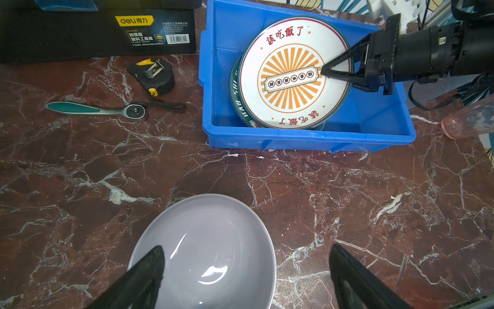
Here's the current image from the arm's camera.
Suppose the image is cut down the middle and the two halves trade places. Would the tape measure @ 152,77 then sit in the right-hand half?
yes
If a spotlight crossed the photo starting at the right edge, would it light the ratchet wrench @ 95,110 before or after lighting the centre?
after
A card covers exactly one half of the image, left or right. Which half must it be if the ratchet wrench @ 95,110 is hidden?
left
Would a sideways shift to the camera's right take the gripper toward or away from the tape measure @ 152,77?
away from
